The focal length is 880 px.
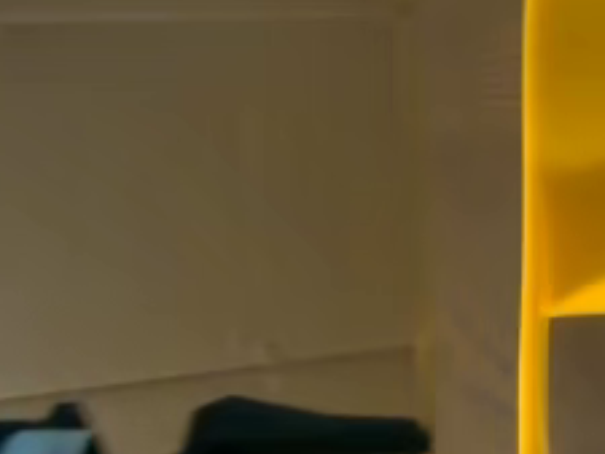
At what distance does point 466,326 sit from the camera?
828 mm

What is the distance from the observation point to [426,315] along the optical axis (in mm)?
1007

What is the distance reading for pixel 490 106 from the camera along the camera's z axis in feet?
2.299

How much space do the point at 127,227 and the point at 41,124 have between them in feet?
0.425

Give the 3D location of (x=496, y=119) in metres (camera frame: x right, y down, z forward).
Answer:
(0.155, -0.086, 0.687)

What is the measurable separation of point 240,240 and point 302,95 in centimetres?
17.1

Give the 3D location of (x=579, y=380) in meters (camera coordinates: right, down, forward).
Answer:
(0.181, 0.101, 0.550)

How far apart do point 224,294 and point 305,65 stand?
26.3 cm

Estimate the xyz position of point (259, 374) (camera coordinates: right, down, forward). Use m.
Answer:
(-0.043, 0.166, 1.009)

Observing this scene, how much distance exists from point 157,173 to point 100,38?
0.144 meters

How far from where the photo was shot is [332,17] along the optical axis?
96.8 centimetres

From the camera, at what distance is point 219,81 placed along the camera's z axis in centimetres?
96.8

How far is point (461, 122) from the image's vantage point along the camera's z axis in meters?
0.790

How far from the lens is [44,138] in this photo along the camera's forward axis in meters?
0.963

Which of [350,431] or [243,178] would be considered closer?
[350,431]

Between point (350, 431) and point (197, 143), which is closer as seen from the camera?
point (350, 431)

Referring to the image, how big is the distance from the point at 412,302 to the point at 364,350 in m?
0.079

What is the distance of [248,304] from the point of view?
3.275 feet

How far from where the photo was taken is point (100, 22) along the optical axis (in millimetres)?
955

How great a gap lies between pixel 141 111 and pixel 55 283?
0.198 meters
